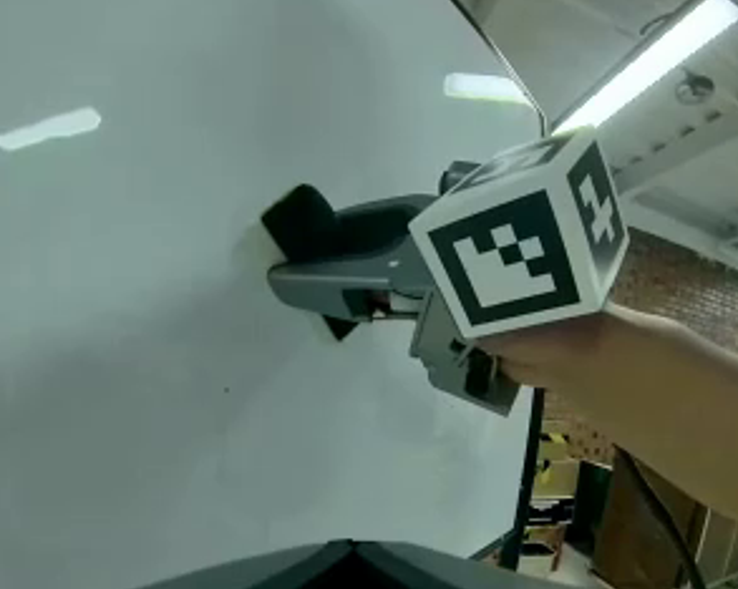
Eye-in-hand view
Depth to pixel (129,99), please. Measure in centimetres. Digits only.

22.3

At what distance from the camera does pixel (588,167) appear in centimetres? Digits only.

14.3

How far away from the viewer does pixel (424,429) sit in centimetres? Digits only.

43.9

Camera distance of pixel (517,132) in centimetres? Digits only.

75.4

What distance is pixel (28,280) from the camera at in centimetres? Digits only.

17.3

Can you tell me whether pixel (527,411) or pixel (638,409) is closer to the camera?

pixel (638,409)

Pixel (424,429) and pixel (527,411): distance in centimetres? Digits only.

36.7

